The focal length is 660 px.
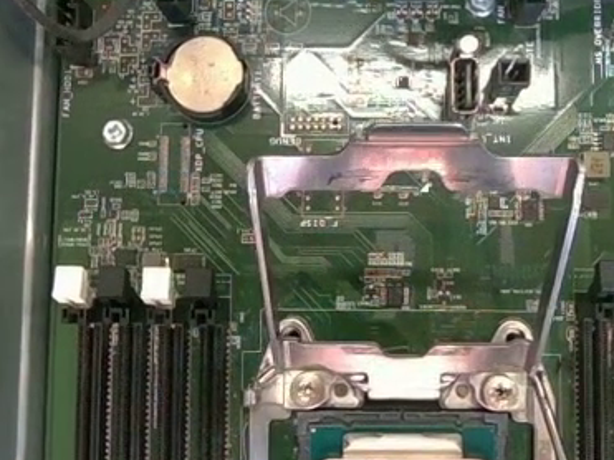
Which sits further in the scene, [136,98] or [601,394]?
[136,98]

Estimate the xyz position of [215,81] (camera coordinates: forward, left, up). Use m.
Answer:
(0.169, 0.023, 0.037)

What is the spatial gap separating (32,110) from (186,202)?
0.04 meters

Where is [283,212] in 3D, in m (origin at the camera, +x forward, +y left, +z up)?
(0.170, 0.006, 0.004)

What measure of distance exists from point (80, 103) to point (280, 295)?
0.07 metres

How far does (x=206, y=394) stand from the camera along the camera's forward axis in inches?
6.45

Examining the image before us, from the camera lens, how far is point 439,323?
16.2 centimetres

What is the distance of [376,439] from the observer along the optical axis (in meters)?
0.15

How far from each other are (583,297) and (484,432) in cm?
4.2

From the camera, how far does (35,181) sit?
17.1 cm

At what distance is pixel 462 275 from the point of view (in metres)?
0.16

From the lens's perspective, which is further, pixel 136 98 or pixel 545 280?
pixel 136 98

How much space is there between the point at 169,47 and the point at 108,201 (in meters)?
0.04

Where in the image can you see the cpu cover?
[412, 161]

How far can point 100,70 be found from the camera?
0.587ft

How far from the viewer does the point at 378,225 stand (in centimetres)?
16.7

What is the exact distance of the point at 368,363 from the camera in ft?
0.52
